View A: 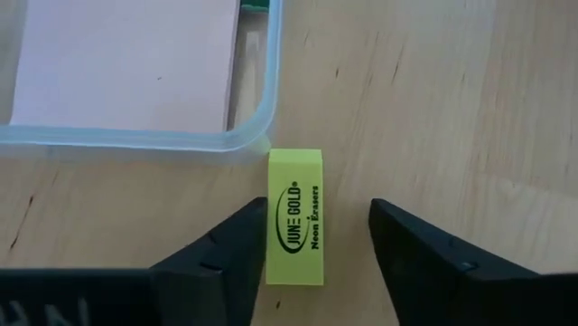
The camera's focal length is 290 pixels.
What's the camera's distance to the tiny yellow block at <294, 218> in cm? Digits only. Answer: 10.2
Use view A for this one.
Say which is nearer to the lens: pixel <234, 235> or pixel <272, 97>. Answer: pixel <234, 235>
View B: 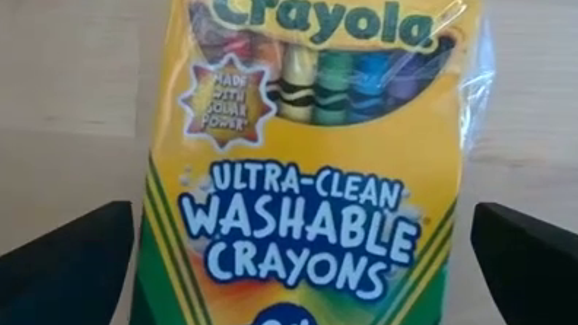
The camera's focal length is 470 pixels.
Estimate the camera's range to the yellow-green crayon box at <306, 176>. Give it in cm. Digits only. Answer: 10.9
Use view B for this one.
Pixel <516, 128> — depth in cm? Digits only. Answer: 14.0
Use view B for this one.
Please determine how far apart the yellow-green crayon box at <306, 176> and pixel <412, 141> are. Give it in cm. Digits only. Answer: 2.6
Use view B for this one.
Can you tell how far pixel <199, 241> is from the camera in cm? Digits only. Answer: 10.8
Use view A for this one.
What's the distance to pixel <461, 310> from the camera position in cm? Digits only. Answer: 5.5
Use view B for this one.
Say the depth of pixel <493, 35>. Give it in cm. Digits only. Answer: 13.9
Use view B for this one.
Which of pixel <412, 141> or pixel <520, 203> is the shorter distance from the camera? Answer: pixel <412, 141>
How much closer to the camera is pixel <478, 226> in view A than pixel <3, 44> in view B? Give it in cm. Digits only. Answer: 2.5
